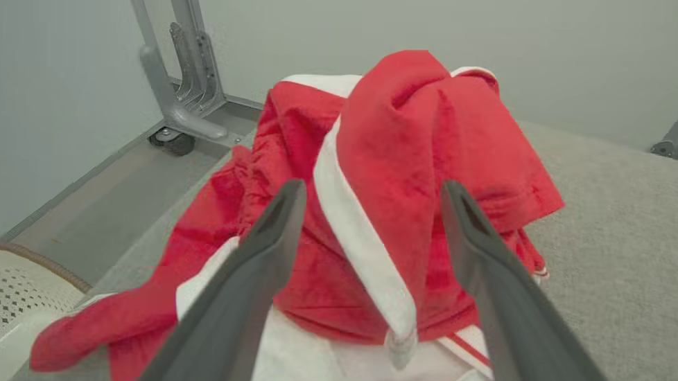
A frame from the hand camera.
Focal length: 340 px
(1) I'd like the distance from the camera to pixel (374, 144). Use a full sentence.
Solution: From where the picture was taken, pixel (374, 144) is about 13.3 cm away.
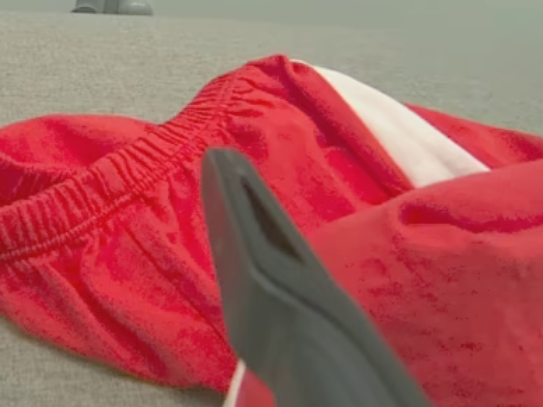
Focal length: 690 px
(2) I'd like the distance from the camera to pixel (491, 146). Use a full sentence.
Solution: From where the picture was taken, pixel (491, 146) is about 27.6 cm away.
